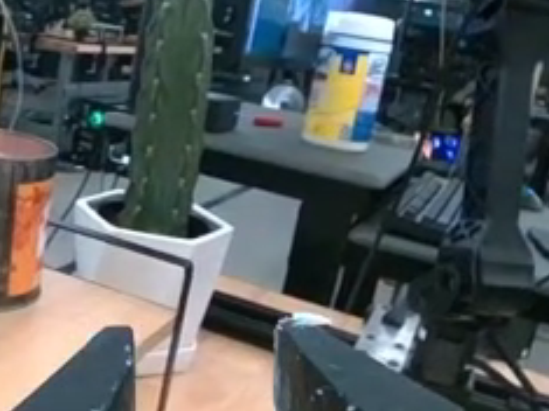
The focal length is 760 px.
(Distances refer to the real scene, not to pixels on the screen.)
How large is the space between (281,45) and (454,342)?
593mm

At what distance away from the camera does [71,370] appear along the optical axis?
8.7cm

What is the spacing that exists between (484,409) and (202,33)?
440mm

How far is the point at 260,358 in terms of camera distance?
780 mm

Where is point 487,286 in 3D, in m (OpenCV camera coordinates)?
(0.191, 0.075, 0.746)

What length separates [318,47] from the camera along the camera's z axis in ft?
4.50

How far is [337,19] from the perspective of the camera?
4.162 ft

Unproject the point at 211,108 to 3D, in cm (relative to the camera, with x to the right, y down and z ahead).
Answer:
(-10.4, -15.5, 121.7)

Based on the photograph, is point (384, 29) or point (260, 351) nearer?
point (260, 351)

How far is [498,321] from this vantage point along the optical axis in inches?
31.24

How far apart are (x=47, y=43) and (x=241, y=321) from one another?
397.7 cm

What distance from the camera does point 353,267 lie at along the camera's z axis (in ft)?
3.71

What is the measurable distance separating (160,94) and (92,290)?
0.24 metres

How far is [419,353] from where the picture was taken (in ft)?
2.60

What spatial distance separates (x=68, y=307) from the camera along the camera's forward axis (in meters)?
0.43

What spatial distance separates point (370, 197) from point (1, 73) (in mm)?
3703

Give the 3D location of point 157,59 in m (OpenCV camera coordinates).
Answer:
(-0.102, -0.126, 0.648)

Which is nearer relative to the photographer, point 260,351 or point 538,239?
point 260,351

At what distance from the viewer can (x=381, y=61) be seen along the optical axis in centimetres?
127.7

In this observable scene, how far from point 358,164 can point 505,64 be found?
0.45 metres

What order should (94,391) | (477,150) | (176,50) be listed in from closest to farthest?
(94,391), (176,50), (477,150)

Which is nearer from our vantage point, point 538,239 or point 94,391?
point 94,391

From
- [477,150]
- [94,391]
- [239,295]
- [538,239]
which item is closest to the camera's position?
[94,391]
